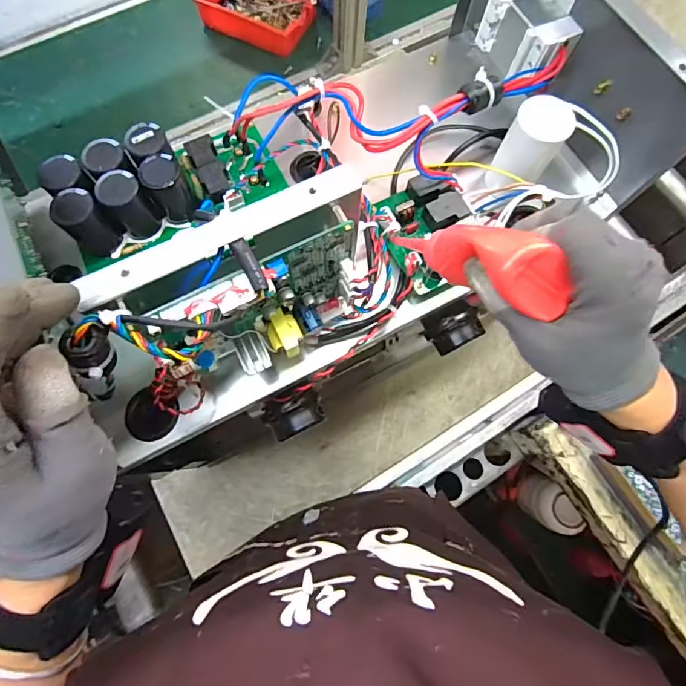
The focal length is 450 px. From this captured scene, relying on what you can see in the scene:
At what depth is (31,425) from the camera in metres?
0.20

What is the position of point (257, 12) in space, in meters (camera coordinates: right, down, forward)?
(-0.161, -0.619, 0.774)

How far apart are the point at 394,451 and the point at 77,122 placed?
2.445 feet

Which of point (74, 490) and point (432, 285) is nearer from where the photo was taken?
point (74, 490)

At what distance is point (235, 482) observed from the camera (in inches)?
24.49

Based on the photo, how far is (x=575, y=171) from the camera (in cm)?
43.8

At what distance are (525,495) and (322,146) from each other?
0.85 metres

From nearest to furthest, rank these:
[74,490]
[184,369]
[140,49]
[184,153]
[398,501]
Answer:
1. [74,490]
2. [184,369]
3. [184,153]
4. [398,501]
5. [140,49]

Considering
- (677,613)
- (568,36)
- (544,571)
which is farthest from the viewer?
(544,571)

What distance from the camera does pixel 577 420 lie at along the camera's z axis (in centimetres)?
32.3

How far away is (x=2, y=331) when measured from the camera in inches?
7.26

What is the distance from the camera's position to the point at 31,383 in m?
0.20

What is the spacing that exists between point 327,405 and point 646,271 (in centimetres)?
48.6

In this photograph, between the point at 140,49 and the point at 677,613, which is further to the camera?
the point at 140,49

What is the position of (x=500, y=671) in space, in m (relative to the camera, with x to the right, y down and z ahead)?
(0.064, 0.132, 0.204)

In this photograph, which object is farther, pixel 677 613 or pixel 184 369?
pixel 677 613

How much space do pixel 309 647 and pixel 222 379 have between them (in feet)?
0.73

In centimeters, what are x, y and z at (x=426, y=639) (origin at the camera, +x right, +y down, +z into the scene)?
(3.6, 12.5, 21.1)

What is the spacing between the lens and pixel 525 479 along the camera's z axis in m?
0.97

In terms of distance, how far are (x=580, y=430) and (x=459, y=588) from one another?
0.477ft

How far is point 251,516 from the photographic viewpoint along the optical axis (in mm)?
612

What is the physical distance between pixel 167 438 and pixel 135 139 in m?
0.25

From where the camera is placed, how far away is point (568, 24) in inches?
13.74
